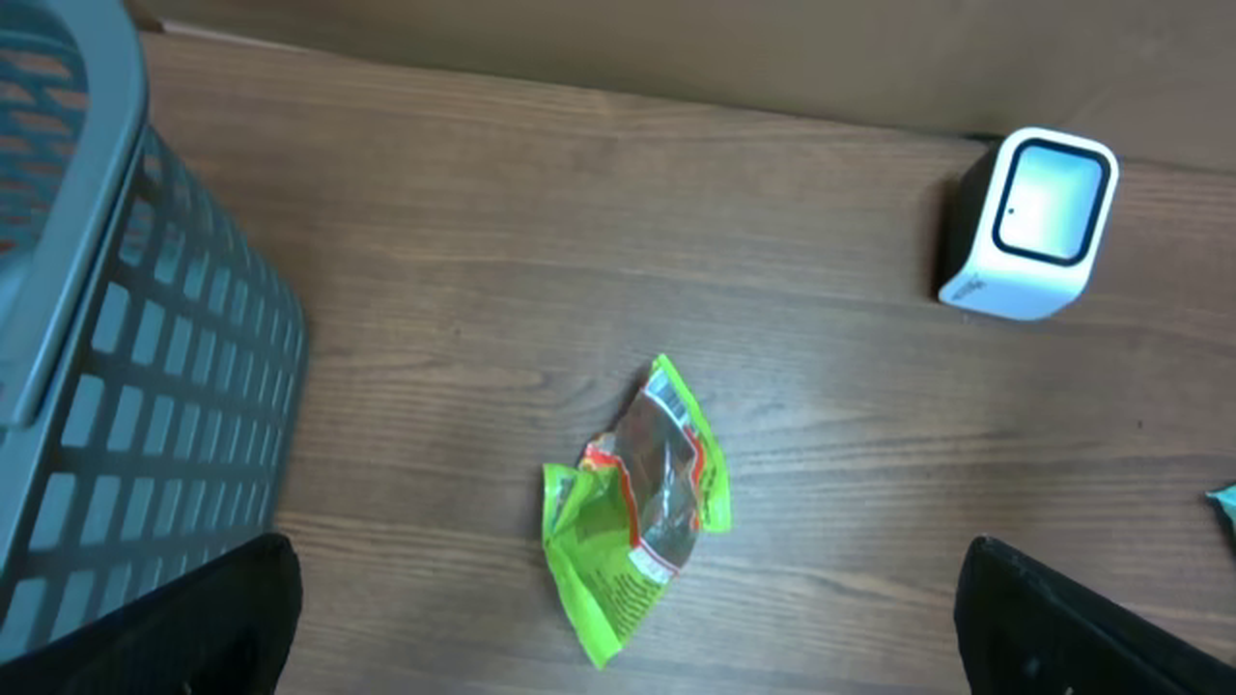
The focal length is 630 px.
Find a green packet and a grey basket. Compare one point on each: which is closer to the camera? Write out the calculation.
Green packet: pixel (632, 502), depth ~ 40.4 cm
Grey basket: pixel (151, 321), depth ~ 27.4 cm
Depths: 27.4 < 40.4
Answer: grey basket
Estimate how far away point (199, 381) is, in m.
0.320
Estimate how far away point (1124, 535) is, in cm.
47.4
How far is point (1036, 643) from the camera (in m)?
0.075
